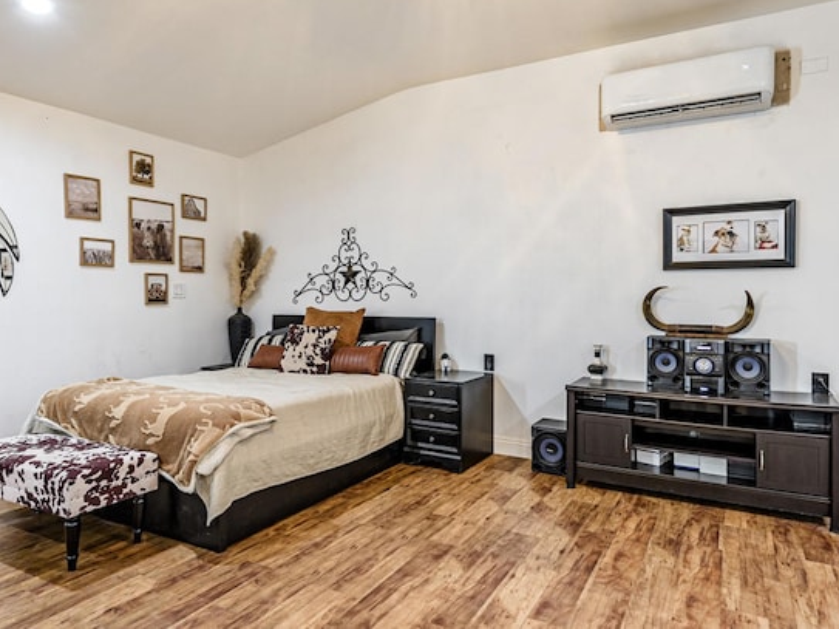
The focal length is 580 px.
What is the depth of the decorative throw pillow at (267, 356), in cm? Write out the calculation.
Edges: (250, 357), (281, 357)
Actual size ≈ 24.7 cm
Size in pixels = 281 - 250 = 31 px
Distance = focal length × actual size / size in pixels = 580 × 24.7 / 31 = 462.1 cm
